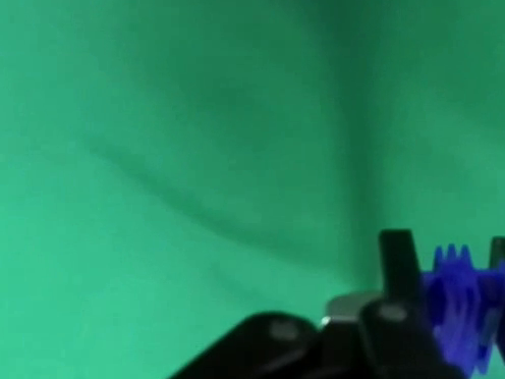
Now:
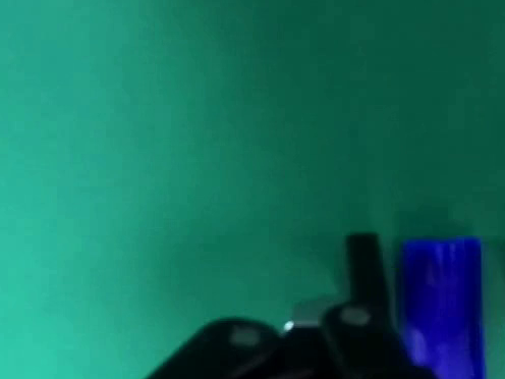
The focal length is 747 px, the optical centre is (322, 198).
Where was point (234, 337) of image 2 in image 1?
on the gripper
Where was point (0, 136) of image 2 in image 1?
out of view
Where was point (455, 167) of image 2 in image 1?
out of view
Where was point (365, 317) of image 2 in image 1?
on the gripper
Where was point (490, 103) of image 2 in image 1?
out of view
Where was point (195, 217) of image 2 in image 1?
out of view
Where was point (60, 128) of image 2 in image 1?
out of view
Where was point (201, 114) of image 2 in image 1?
out of view
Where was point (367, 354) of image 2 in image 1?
on the gripper
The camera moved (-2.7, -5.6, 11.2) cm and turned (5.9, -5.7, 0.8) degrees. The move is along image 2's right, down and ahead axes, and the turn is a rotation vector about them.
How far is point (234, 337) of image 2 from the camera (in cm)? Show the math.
Same point in image 1: it moves with the camera, so can't triangulate
Depth by eye ~ 11.7 cm
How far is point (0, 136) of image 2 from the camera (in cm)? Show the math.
Same point in image 1: out of view, so can't triangulate
Depth by eye ~ 16.9 cm
